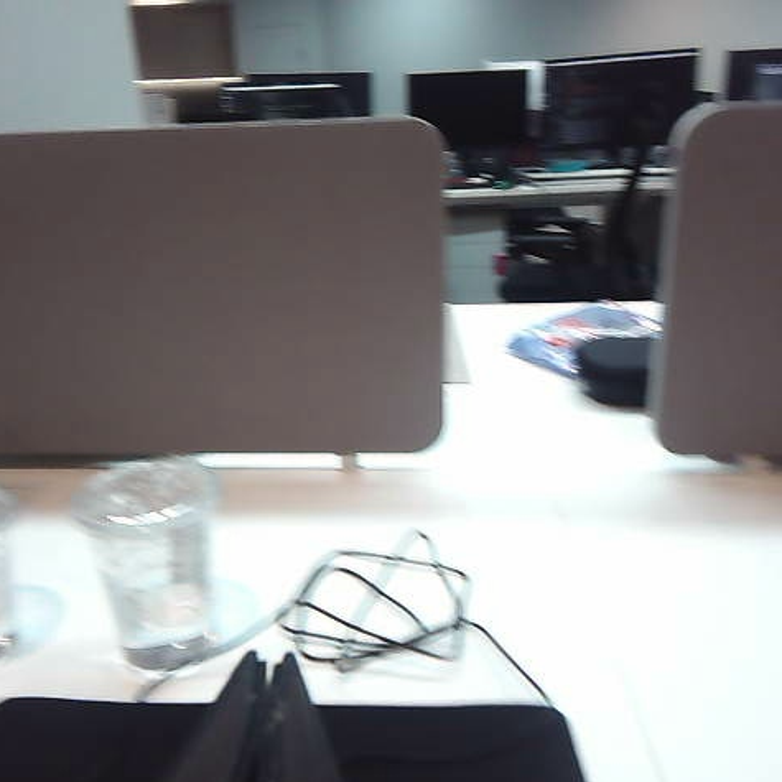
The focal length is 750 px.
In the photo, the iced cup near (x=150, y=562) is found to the left of the gripper.
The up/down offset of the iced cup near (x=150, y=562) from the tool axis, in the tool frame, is 10 inches down.
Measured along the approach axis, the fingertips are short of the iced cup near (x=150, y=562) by 11 inches.
